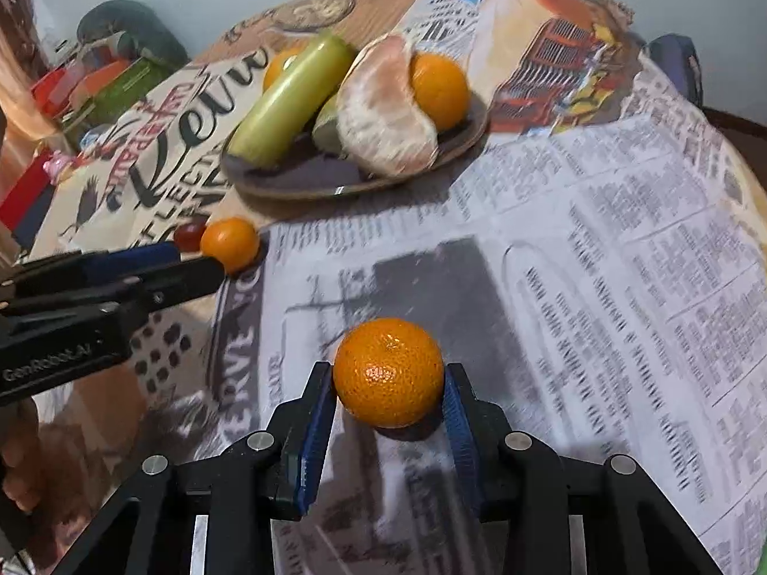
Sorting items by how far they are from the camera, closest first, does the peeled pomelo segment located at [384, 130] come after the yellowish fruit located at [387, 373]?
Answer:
Yes.
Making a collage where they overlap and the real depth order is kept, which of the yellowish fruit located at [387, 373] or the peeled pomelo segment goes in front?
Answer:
The yellowish fruit.
